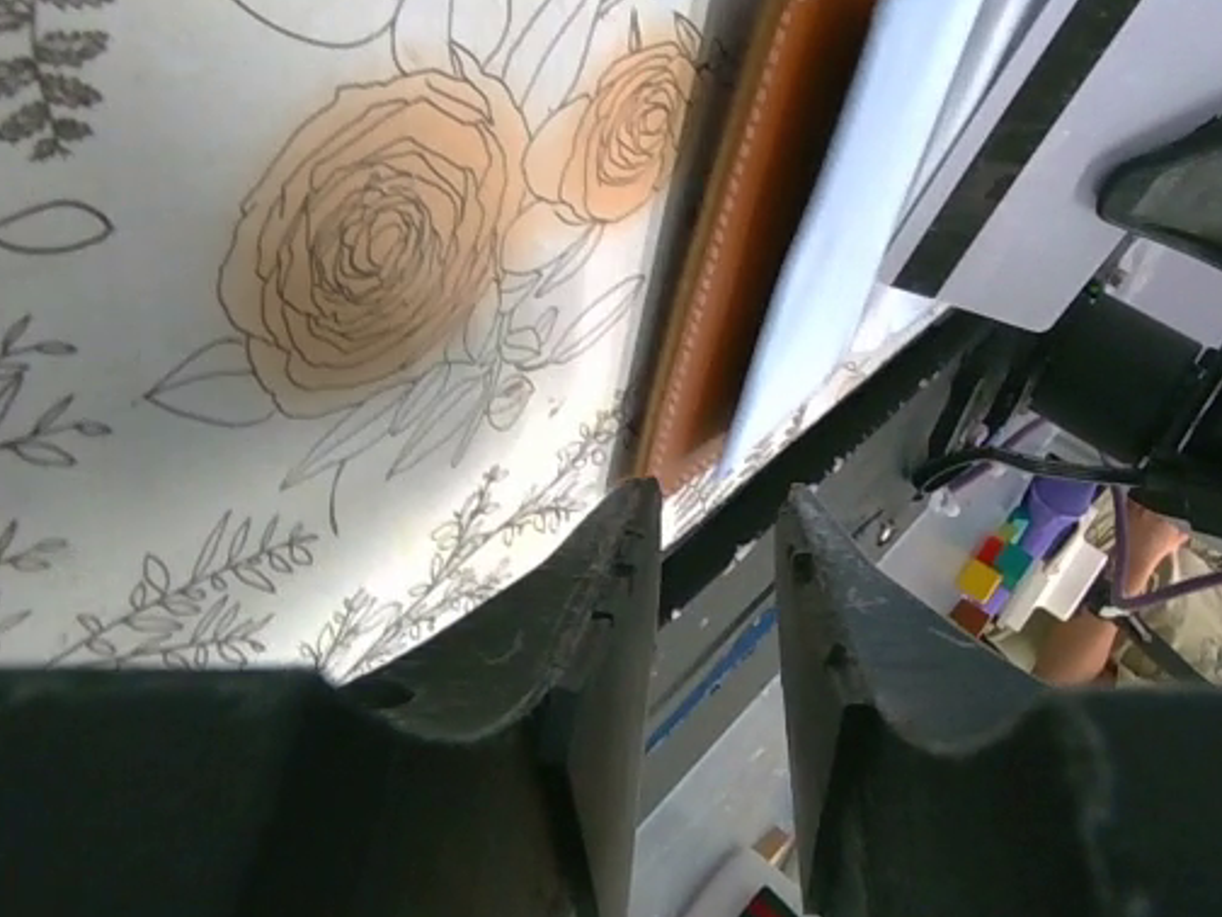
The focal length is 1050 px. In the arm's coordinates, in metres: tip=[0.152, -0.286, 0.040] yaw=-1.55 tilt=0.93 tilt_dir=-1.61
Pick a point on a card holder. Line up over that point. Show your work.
Card holder: pixel (803, 47)
Spot straight below the gripper: (555, 400)
Offset right in the image ≈ 0.051 m
Offset up in the image ≈ 0.039 m
Image right, in the arm's axes = (cos(yaw), sin(yaw)) = (cos(-1.55), sin(-1.55)) = (0.021, -1.000)
Image up, in the arm's axes = (-sin(yaw), cos(yaw)) = (1.000, 0.021)
Move = offset right · image right + offset up · image up = 0.051 · (0.021, -1.000) + 0.039 · (1.000, 0.021) = (0.040, -0.050) m
New position = tip + move = (0.152, -0.286) + (0.040, -0.050) = (0.192, -0.336) m
Length of the move = √(0.040² + (-0.050)²) = 0.064 m
Lined up already (within 0.02 m)? 0.064 ≥ 0.02, so no
